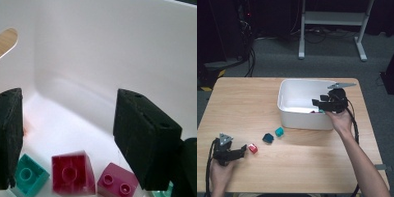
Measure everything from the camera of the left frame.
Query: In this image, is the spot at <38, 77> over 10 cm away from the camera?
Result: yep
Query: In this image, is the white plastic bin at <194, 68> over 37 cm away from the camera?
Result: nope
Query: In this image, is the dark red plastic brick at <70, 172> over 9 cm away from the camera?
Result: yep
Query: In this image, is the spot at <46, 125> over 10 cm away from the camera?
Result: yep
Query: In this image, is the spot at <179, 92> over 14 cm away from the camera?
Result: yep
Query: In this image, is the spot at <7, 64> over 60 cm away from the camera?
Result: nope
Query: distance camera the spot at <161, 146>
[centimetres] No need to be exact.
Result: 8 cm
